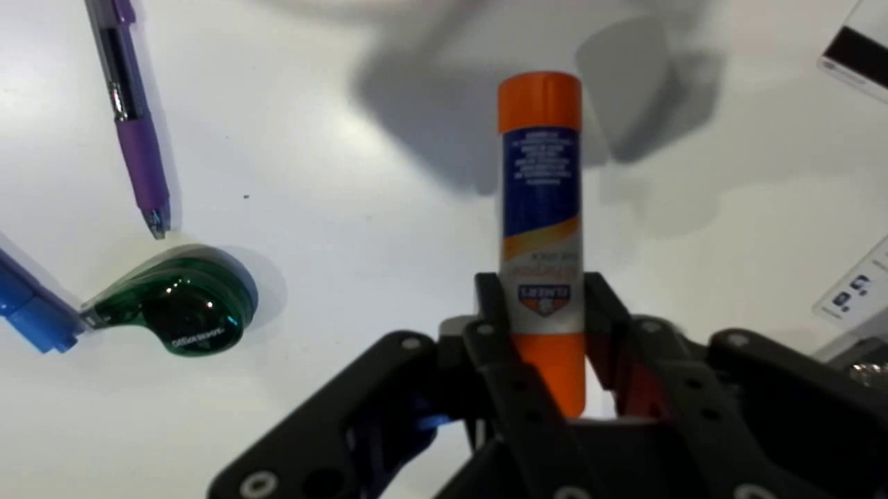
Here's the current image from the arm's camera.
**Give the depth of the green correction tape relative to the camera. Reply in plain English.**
The depth of the green correction tape is 233 mm.

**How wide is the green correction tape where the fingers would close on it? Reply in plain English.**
To grasp the green correction tape, the gripper must open about 42 mm.

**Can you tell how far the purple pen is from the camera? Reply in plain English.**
From where the picture was taken, the purple pen is about 209 mm away.

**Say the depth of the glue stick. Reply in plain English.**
The glue stick has a depth from the camera of 155 mm.

